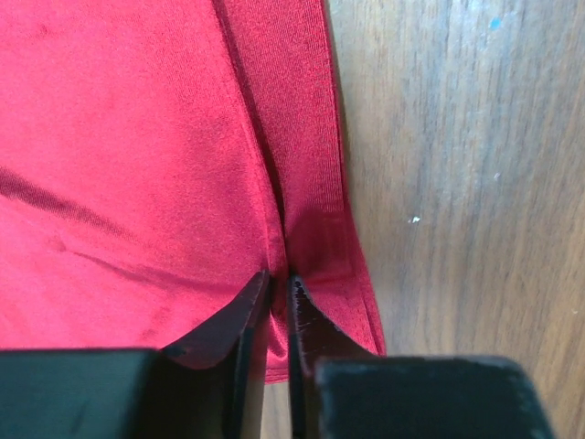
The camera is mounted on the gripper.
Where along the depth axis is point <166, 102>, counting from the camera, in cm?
12.7 cm

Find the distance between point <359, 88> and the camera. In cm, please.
11.8 cm

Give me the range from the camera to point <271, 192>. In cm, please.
13.4 cm

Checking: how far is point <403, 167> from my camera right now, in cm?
12.6 cm

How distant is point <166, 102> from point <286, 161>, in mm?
48 mm

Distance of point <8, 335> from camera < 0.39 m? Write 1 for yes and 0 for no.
1

